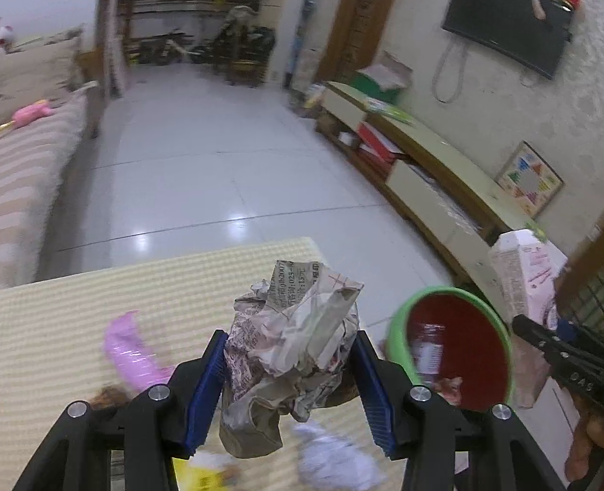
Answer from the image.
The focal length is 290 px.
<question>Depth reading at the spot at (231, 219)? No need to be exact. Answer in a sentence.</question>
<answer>Its depth is about 1.1 m.</answer>
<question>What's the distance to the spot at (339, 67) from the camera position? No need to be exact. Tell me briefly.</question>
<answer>About 2.1 m.</answer>
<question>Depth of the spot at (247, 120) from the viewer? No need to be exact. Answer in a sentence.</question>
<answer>The depth is 2.0 m.</answer>
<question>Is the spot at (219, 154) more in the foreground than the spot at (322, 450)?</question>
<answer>No</answer>
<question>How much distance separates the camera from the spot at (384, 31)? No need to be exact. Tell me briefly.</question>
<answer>Somewhere near 1.7 m.</answer>
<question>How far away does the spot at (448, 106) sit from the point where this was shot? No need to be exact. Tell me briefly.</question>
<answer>Estimated at 1.4 m.</answer>
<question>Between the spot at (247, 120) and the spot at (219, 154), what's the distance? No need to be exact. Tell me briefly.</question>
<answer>Looks like 0.6 m.</answer>
